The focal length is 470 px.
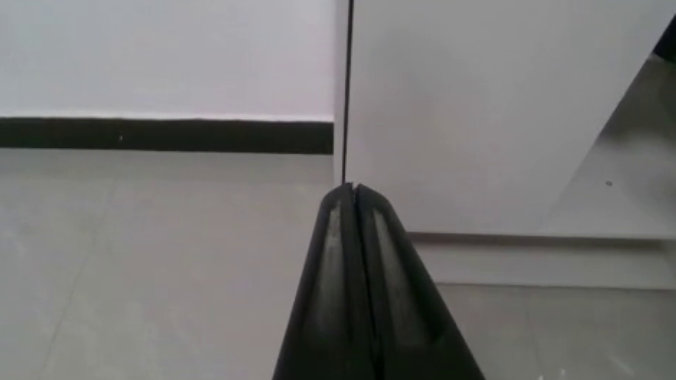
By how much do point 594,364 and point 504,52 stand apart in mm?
390

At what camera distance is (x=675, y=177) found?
55.3 centimetres

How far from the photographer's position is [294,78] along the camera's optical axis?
63.7cm

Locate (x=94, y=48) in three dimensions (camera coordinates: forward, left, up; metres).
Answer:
(0.597, 0.314, 0.182)

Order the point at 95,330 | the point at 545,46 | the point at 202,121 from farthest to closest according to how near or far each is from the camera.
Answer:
the point at 202,121 → the point at 95,330 → the point at 545,46

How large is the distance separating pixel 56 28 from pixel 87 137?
0.168 meters

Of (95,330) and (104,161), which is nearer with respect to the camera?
(95,330)

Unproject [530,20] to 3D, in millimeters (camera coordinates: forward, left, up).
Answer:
(329, -129, 114)

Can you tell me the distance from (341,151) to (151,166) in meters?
0.391

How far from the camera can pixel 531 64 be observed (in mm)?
353

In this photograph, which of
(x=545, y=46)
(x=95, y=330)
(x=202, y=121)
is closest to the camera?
(x=545, y=46)

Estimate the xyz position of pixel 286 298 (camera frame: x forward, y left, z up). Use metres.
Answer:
(0.572, 0.064, -0.134)

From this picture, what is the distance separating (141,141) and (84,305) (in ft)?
0.855

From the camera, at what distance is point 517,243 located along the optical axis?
0.606 meters

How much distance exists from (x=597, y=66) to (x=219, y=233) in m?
0.469

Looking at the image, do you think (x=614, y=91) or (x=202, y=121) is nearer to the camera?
(x=614, y=91)

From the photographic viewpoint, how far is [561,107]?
0.377m

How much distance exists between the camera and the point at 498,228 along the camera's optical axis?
0.503 m

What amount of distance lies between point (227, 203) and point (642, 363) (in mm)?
548

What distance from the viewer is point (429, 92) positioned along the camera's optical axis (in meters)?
0.381

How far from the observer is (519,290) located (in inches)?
23.23

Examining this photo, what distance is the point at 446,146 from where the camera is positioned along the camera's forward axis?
42.4 cm
